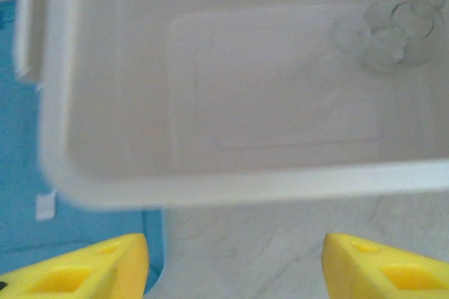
> Moving sideways at a steady speed, the white bin at x=75, y=150 would exit the picture slowest by heading which way, left or right?
right
> Suppose the white bin at x=75, y=150 gets nudged to the left in the picture; would it end up more centred?
no
